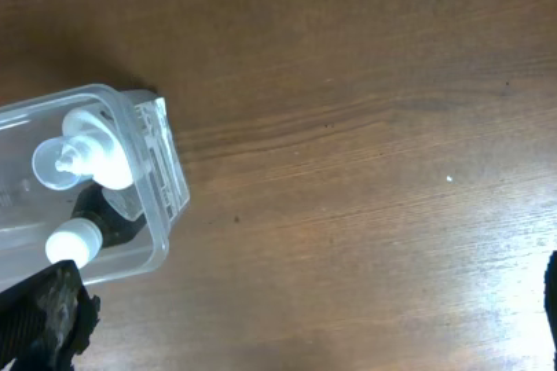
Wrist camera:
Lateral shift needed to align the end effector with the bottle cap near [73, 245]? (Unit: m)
Left: 0.146 m
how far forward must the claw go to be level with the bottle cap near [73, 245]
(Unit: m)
0.156 m
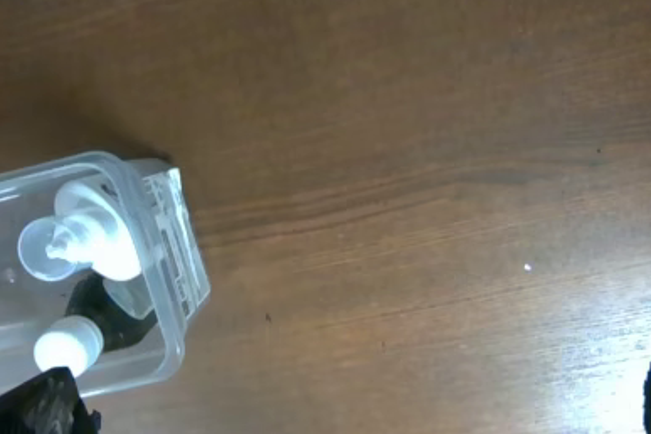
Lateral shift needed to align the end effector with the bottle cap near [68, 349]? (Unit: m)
Left: 0.146 m
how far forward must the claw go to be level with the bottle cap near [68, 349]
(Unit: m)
0.156 m
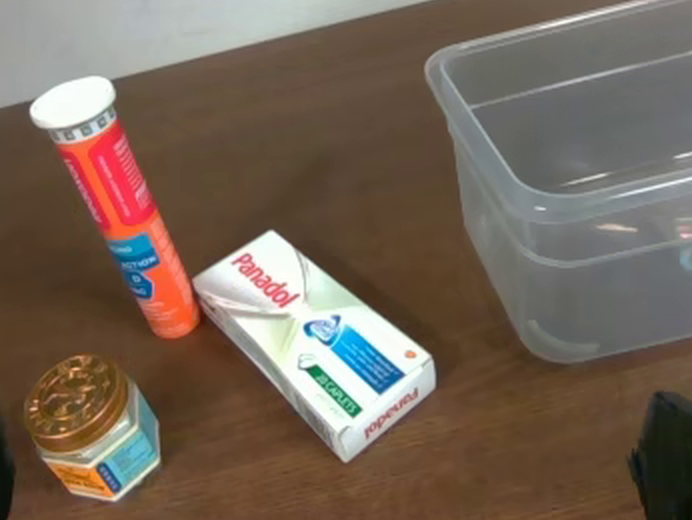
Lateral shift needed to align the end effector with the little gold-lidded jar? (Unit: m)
Left: 0.089 m
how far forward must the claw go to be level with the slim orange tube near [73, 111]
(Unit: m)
0.174 m
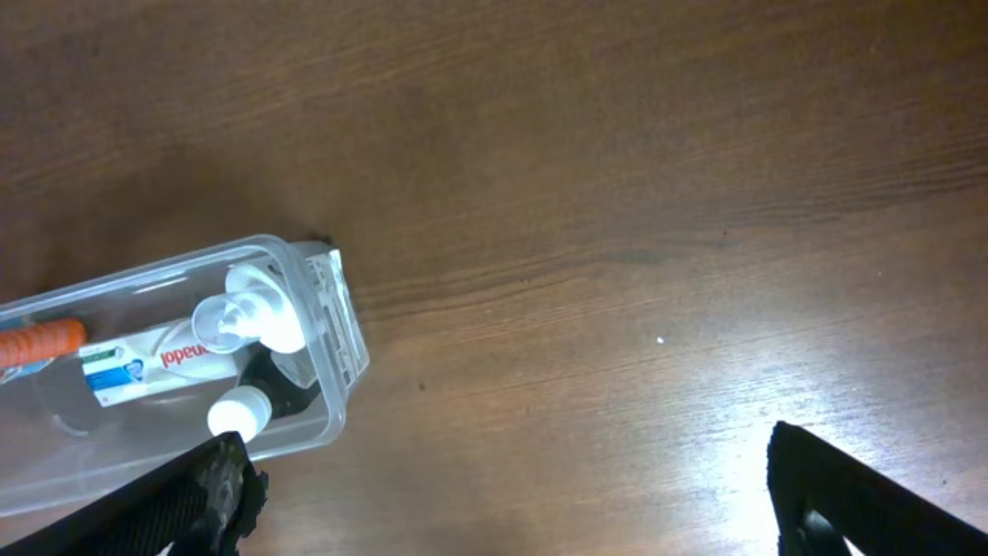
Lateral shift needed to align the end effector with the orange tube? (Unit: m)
Left: 0.340 m
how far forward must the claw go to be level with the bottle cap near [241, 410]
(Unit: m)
0.157 m
